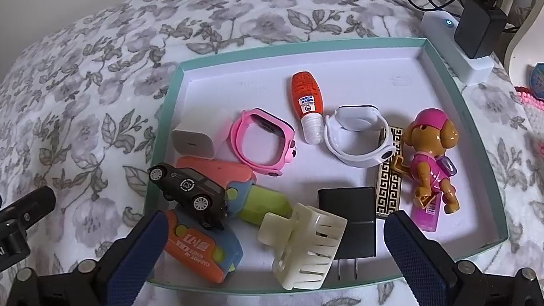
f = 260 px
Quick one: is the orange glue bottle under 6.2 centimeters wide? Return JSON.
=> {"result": true}
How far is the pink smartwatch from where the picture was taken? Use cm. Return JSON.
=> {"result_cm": 23.0}
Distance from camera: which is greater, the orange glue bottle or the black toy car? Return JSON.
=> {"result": "orange glue bottle"}
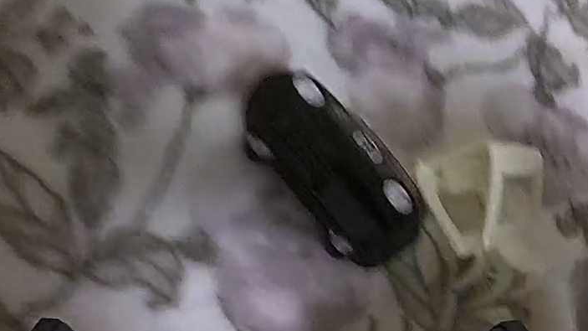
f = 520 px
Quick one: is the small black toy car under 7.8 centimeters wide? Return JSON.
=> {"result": true}
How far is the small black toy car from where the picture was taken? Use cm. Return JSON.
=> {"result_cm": 16.1}
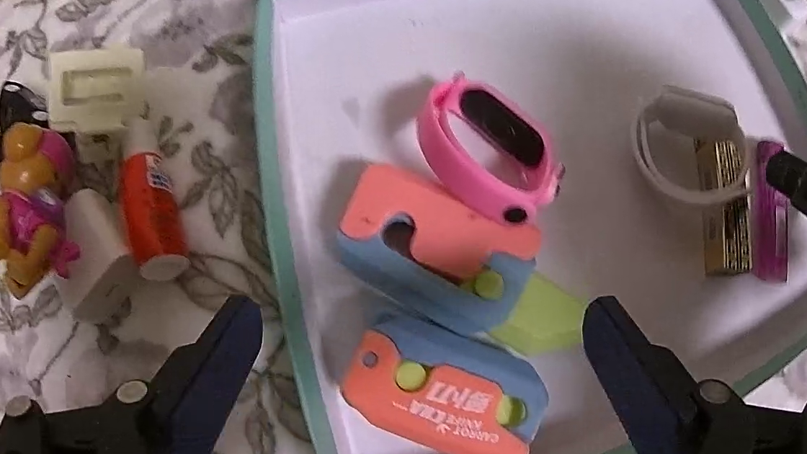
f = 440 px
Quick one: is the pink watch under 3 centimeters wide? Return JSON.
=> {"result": false}
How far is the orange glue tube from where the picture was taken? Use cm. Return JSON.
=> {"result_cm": 14.8}
